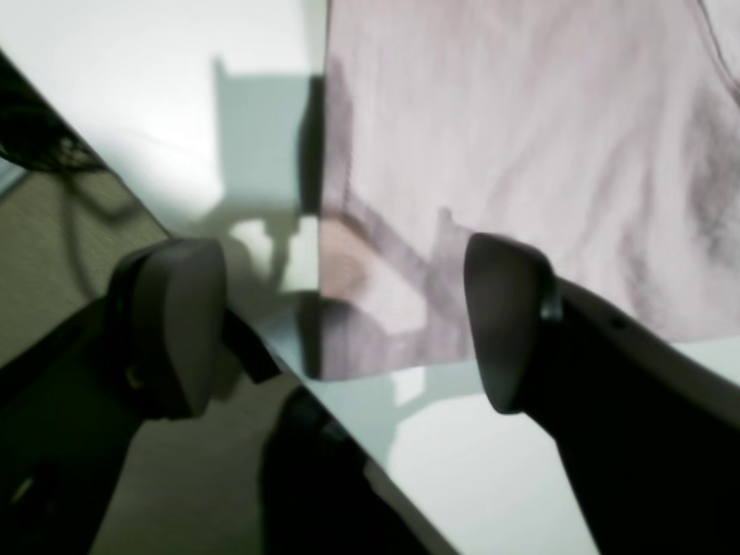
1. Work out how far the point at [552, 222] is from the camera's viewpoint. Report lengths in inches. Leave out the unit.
6.0
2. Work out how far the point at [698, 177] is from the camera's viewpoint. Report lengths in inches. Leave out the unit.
6.5
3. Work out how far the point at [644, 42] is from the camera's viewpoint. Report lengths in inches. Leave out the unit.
5.5
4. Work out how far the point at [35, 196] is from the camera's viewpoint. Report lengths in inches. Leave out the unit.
26.2
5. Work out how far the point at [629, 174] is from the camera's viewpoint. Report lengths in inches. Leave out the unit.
6.1
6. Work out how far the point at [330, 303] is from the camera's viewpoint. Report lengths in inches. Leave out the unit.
5.3
